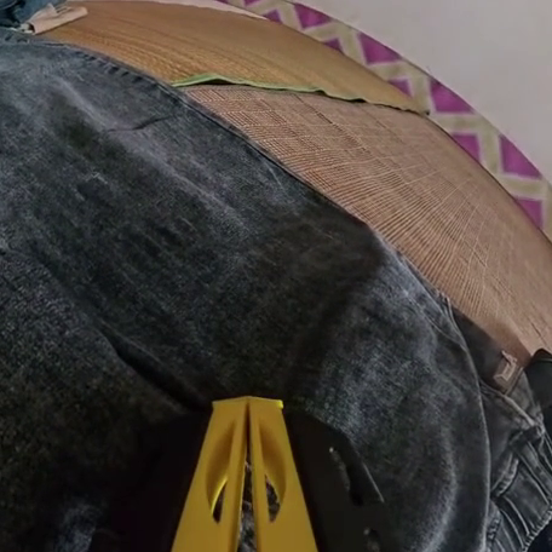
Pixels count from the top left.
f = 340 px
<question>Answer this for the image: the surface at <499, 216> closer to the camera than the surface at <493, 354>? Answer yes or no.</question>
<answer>no</answer>
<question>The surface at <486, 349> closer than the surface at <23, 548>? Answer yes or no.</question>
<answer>no</answer>
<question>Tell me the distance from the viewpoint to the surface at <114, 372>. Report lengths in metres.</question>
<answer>0.193</answer>
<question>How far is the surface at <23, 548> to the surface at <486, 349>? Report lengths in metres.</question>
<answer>0.527</answer>
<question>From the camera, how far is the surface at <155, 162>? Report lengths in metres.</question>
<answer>0.391</answer>
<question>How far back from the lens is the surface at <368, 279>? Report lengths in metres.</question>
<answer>0.361</answer>
